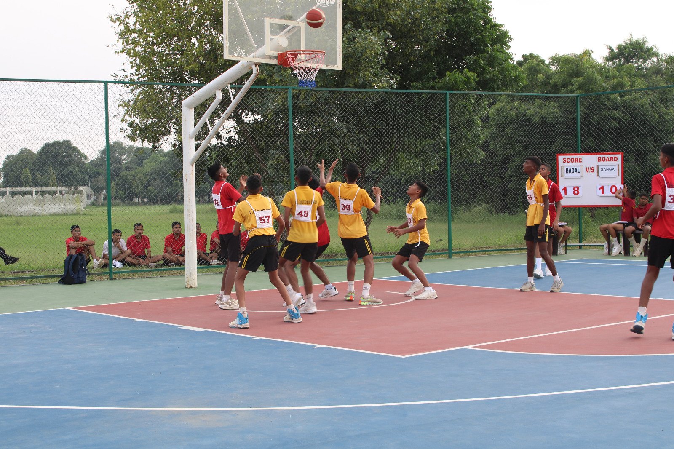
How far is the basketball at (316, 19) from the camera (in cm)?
1167.2
